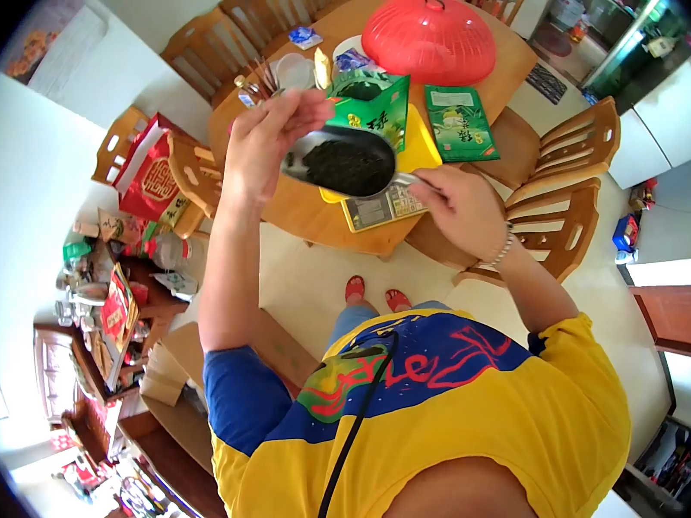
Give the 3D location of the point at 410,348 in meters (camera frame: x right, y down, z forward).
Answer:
(0.087, 0.121, 0.338)

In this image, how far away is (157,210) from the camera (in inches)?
39.60

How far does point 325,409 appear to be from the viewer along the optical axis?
24.8 cm

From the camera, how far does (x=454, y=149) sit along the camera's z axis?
64.8 cm

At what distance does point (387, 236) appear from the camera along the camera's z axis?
674 millimetres

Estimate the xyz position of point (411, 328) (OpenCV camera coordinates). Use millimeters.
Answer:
(101, 108, 389)

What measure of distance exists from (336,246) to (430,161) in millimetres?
325

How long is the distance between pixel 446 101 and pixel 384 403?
2.653 feet

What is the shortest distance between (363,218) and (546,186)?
700 millimetres

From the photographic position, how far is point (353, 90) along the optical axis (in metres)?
0.384

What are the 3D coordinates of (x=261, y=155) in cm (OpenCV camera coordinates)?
(-7.3, -8.9, 20.9)

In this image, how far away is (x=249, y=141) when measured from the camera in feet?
0.677

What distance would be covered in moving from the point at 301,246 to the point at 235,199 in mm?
1305

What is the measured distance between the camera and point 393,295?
135.7 centimetres

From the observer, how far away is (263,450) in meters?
0.175

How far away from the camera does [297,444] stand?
186mm

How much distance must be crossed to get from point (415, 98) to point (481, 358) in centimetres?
75.5
